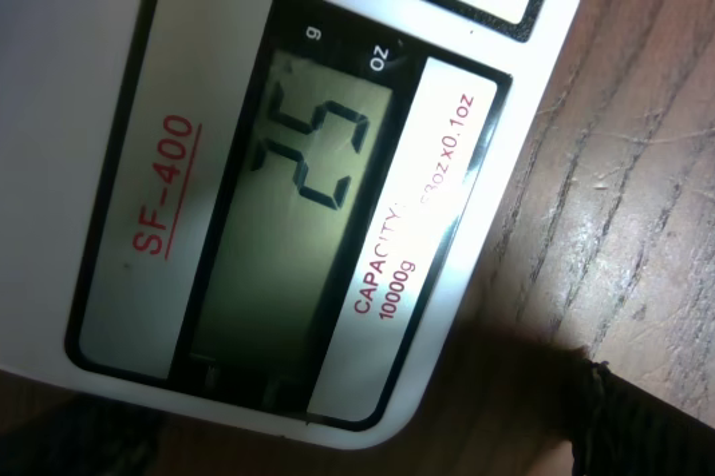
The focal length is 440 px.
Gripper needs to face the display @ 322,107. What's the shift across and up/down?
left by 1 centimetre; up by 6 centimetres
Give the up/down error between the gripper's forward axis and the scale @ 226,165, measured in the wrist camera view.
up by 5 centimetres
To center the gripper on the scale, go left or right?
left
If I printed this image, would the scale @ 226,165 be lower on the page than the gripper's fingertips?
no
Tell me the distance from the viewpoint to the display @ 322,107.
7 centimetres
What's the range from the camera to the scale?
7 centimetres
